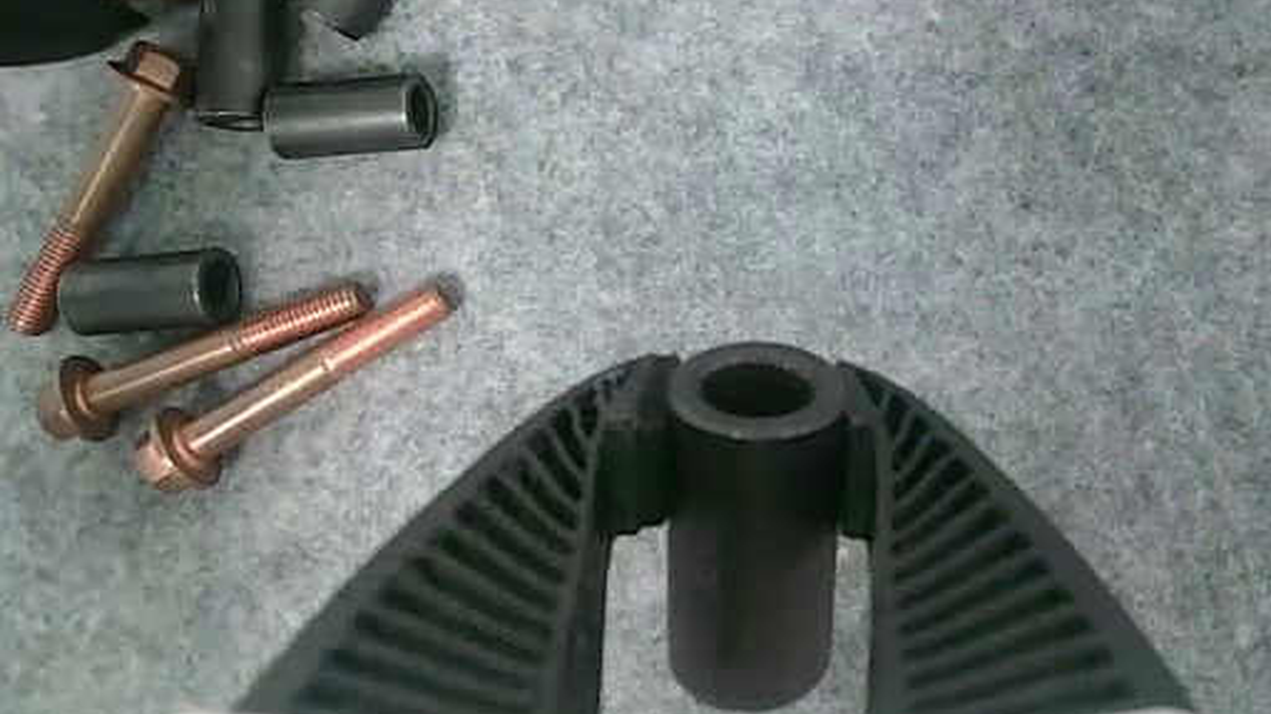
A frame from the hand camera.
To pick up the sleeve, how wide is it across? The estimated width of the sleeve is 0.8 inches.
i need the depth for the sleeve The sleeve appears at a camera distance of 4.9 inches.
Estimate the physical length of the sleeve from the picture. The physical length of the sleeve comes to roughly 1.7 inches.
